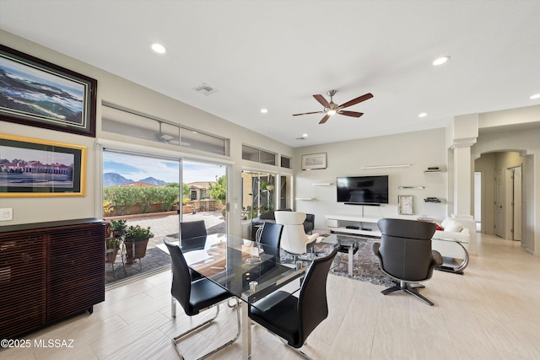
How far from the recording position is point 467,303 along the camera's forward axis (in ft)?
8.29

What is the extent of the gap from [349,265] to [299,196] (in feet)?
13.8

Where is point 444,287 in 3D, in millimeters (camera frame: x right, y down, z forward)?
(2561, 1575, 2947)

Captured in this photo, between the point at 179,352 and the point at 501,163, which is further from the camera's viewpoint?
the point at 501,163

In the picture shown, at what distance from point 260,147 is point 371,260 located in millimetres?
3890

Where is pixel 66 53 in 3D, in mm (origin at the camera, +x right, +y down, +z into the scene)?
(-2417, -1501, 2379)

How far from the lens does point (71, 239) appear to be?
2.14m

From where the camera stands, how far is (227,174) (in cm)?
477

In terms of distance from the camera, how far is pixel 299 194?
7445 mm

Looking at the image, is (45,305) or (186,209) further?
(186,209)

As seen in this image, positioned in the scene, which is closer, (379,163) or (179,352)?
(179,352)

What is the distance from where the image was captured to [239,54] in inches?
93.4

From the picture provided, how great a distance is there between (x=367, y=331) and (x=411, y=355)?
0.38 meters

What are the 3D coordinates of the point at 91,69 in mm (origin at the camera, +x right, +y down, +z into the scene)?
(-2315, -1434, 2602)

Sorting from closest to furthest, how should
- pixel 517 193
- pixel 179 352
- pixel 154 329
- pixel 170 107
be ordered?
pixel 179 352, pixel 154 329, pixel 170 107, pixel 517 193

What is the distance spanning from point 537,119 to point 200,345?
6666 millimetres

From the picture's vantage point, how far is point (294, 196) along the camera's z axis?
7539 mm

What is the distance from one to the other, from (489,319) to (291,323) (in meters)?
2.43

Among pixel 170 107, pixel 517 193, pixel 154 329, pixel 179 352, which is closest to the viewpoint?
pixel 179 352

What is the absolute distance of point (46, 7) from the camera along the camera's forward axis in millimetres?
1771

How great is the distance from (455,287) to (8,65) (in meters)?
6.09

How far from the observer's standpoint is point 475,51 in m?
2.29

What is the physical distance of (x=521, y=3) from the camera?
1.71 m
